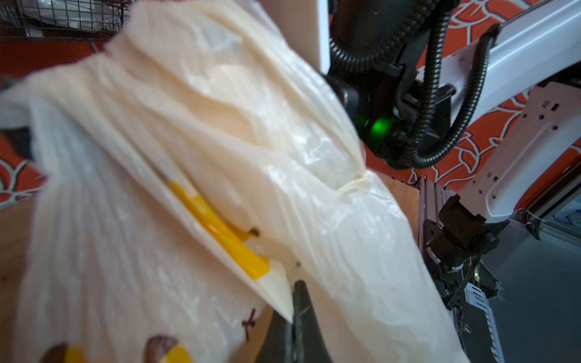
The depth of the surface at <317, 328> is 6.7 centimetres.
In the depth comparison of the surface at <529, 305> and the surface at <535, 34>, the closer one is the surface at <535, 34>.
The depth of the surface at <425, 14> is 12.1 centimetres.
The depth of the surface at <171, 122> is 5.7 centimetres.
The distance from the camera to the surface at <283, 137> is 6.6 centimetres.
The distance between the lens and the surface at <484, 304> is 37.7 centimetres.
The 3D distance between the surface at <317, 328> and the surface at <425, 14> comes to 16.3 centimetres.
